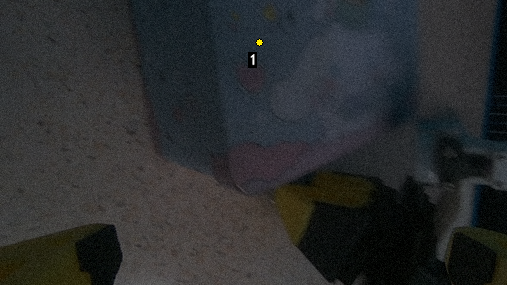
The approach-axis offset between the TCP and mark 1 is 68 millimetres.
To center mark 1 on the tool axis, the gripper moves 9 millimetres to the left and 39 millimetres up.
